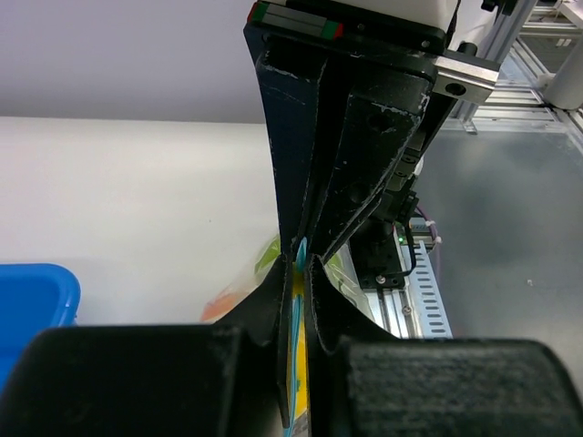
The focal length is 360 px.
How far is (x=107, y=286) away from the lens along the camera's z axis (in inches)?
18.39

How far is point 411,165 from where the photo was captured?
0.159 metres

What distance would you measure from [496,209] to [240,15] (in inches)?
20.99

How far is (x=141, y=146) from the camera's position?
2.083 feet

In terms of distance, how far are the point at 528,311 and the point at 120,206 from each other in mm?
614

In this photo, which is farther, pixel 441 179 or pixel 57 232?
pixel 441 179

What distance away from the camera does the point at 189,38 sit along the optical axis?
60.1 cm

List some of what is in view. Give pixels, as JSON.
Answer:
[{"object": "teal zipper strip", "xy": [298, 319]}]

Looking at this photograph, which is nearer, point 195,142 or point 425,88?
point 425,88

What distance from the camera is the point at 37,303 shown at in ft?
1.181

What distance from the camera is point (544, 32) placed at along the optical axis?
3.373ft

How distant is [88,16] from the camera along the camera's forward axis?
0.567 metres

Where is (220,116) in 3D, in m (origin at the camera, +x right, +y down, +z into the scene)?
(-0.153, -0.208, 0.723)

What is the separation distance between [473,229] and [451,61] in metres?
0.520

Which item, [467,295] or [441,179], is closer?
[467,295]

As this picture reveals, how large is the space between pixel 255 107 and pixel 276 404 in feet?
2.297

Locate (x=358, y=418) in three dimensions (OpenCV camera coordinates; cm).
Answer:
(0.5, 1.7, 3.0)

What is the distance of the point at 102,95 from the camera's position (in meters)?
0.672
